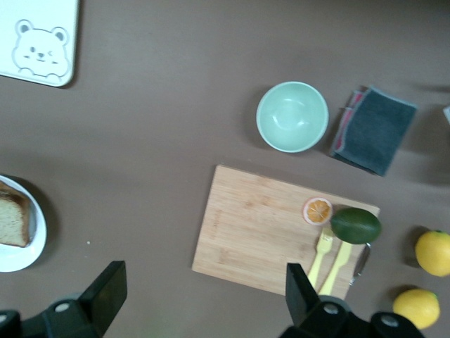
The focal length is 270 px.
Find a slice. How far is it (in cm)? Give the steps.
Position in the image: (318, 209)
Opposite edges: (303, 211), (332, 211)
Size in the image = 332 − 303 = 29 px
Actual size ≈ 5.5 cm
Distance = focal length × actual size ÷ size in the image = 270 × 5.5 ÷ 29 = 51.2 cm
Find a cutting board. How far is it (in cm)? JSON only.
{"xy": [255, 232], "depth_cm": 55.3}
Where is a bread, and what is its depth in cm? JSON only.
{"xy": [15, 203], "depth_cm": 53.2}
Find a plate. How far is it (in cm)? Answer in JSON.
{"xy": [16, 258], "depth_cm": 60.1}
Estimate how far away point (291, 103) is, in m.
0.496
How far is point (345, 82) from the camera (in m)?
0.498
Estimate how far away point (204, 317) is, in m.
0.618
